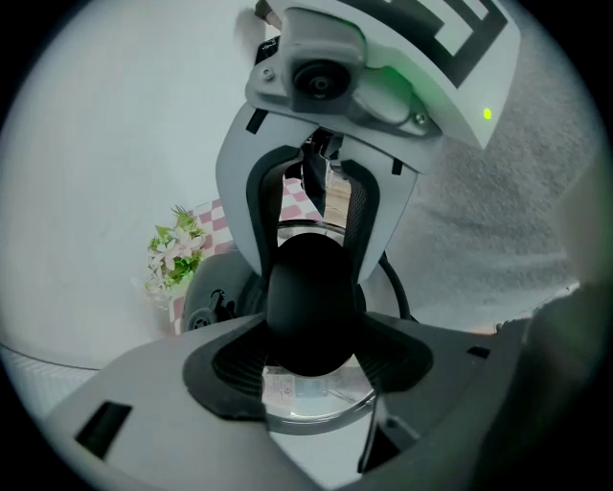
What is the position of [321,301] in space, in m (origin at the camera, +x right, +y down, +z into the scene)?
(0.008, 0.037, 0.085)

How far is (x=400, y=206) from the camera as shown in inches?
3.57

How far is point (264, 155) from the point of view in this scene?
7.6 cm

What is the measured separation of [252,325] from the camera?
2.58 inches

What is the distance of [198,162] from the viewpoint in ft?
1.71

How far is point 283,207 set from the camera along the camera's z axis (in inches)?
21.90

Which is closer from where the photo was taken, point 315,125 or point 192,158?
point 315,125

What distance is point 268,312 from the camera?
0.266ft

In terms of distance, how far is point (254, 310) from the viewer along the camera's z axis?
0.11 meters

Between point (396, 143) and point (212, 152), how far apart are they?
0.78 metres

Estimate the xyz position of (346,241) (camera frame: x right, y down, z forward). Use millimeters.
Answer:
(30, -1, 112)

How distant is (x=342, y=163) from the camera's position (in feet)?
0.27

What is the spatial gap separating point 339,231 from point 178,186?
72.3 centimetres

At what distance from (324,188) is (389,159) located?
3.493 ft

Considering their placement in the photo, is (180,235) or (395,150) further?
(180,235)

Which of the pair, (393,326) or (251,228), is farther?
(251,228)

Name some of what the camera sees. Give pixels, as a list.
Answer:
- steel lid (315, 403)

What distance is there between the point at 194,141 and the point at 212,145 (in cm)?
8.3
